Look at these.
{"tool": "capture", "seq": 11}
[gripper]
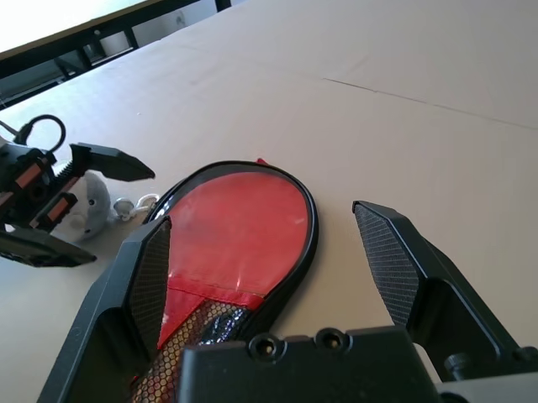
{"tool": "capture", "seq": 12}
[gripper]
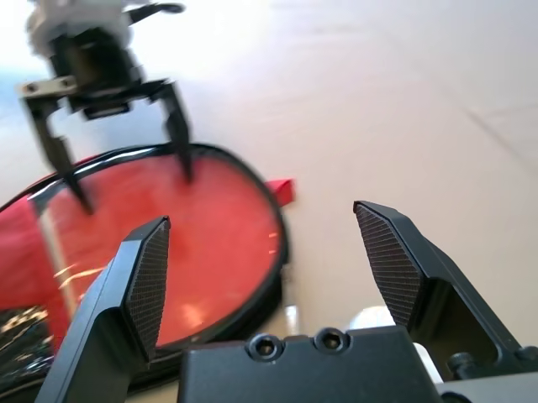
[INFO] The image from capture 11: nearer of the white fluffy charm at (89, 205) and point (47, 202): point (47, 202)
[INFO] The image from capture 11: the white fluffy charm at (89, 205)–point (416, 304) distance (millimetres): 290
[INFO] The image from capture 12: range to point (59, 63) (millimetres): 217
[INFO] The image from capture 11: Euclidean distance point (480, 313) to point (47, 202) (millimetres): 285
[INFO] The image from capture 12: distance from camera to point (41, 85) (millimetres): 207
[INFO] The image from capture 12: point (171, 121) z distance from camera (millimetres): 247
